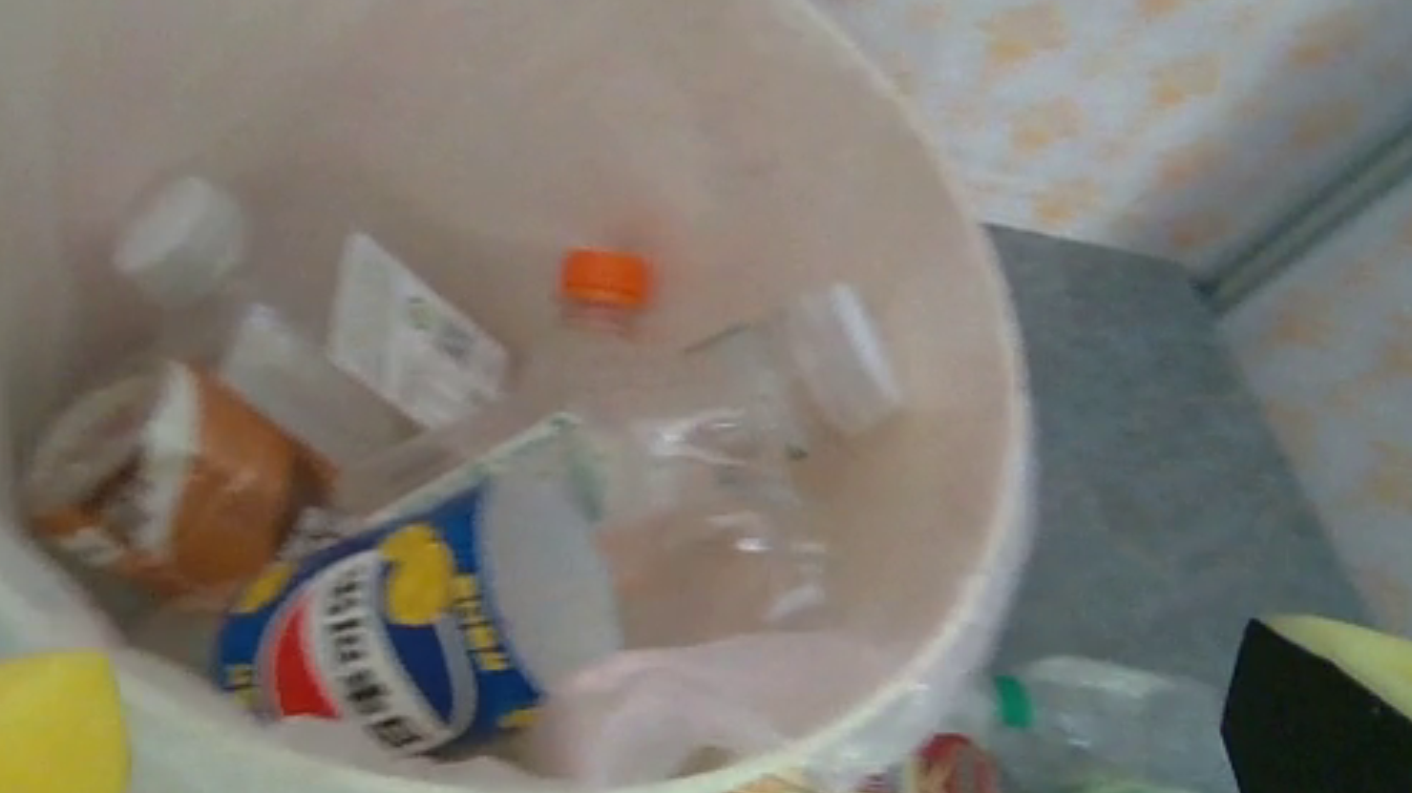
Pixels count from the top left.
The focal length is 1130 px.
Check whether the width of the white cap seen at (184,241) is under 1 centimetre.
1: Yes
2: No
2
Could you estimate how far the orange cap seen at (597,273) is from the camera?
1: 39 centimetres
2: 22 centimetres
1
